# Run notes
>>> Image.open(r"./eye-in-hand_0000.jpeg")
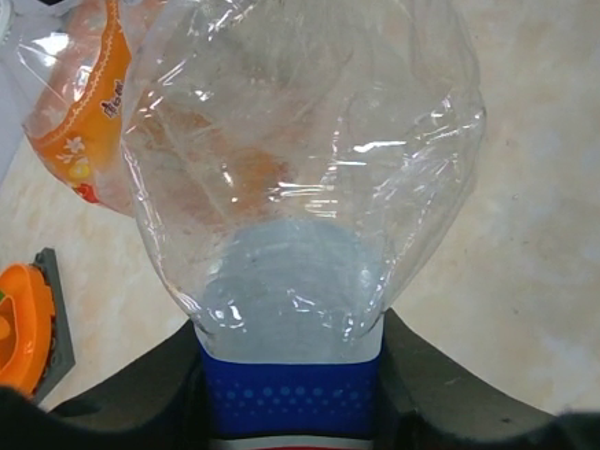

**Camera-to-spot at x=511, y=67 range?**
Roughly 29.2 cm

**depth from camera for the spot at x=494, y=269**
Roughly 27.1 cm

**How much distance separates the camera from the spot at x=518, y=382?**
Roughly 25.2 cm

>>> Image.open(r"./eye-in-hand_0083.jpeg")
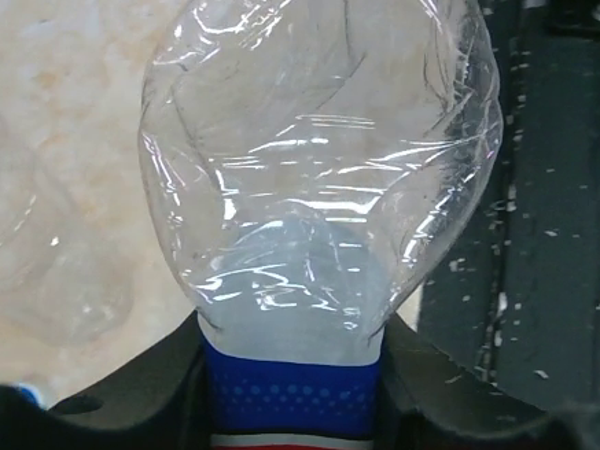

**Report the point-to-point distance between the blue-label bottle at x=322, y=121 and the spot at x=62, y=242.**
Roughly 19.5 cm

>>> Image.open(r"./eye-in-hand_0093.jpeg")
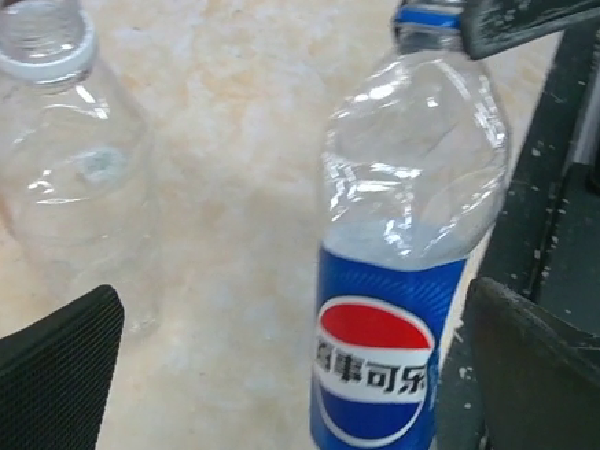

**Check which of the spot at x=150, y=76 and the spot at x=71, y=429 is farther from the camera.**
The spot at x=150, y=76

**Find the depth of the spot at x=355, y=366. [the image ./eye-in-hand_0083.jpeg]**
Roughly 9.0 cm

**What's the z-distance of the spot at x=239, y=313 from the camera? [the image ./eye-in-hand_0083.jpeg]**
Roughly 8.9 cm

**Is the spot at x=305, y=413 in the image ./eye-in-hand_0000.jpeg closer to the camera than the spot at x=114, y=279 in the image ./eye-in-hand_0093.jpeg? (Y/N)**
Y

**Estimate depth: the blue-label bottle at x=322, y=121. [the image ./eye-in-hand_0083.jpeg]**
Roughly 9.4 cm

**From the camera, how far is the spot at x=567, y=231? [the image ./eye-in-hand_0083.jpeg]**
Roughly 32.3 cm

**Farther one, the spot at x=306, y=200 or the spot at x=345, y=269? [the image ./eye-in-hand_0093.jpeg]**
The spot at x=306, y=200

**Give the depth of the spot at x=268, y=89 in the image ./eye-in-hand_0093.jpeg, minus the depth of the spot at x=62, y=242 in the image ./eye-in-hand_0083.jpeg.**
18.5 cm

